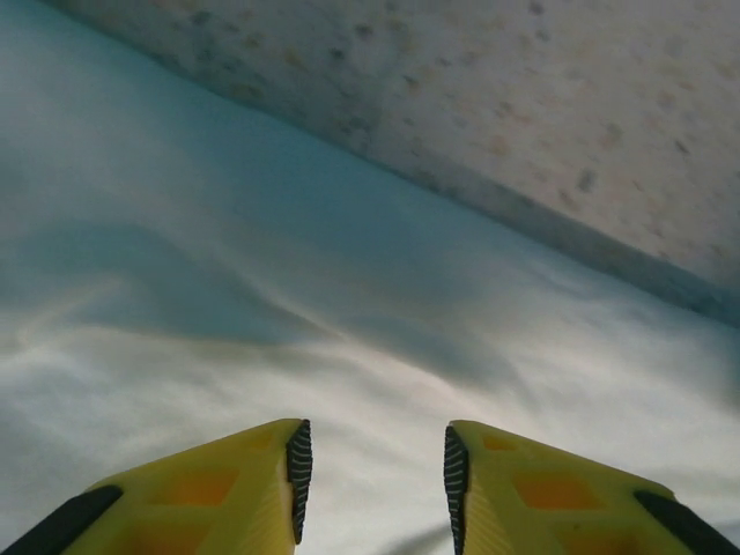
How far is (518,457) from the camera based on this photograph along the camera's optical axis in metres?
0.07

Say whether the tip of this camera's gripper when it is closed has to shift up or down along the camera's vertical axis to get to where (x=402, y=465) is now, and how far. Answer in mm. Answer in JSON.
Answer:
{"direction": "down", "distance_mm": 20}

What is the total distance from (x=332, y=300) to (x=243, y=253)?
2.2 cm

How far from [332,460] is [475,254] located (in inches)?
2.68

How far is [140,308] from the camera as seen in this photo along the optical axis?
0.304 ft

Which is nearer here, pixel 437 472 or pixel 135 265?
pixel 135 265

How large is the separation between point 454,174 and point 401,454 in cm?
7.9

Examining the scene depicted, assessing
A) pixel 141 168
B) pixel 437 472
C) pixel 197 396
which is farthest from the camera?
pixel 437 472

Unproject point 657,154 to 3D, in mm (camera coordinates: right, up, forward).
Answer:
(72, 31, 112)

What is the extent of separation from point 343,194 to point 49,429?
0.09m

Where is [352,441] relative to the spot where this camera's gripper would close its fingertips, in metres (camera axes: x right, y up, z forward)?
(-0.006, -0.011, 0.030)

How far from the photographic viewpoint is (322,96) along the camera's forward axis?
3.62 inches

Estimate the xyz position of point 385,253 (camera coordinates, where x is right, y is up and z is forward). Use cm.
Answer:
(0.4, 0.5, 10.2)

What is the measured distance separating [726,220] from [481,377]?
0.269 ft

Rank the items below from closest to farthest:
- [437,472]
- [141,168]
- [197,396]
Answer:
[141,168] → [197,396] → [437,472]

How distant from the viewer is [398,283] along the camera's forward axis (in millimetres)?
106

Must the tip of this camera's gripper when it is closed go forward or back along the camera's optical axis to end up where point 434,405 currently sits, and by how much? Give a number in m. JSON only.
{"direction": "forward", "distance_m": 0.028}

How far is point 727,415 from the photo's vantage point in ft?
0.47

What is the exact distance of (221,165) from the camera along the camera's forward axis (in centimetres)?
8.7

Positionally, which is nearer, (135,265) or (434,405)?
(135,265)

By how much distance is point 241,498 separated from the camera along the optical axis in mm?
61

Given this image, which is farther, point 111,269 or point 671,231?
point 671,231

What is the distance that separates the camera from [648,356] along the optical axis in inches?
5.01

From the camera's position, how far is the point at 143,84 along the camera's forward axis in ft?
0.27

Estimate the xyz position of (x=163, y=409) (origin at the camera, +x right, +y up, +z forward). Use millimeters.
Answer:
(-48, -31, 105)

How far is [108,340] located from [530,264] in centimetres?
10.0

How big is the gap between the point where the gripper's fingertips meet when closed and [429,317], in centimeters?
3.3
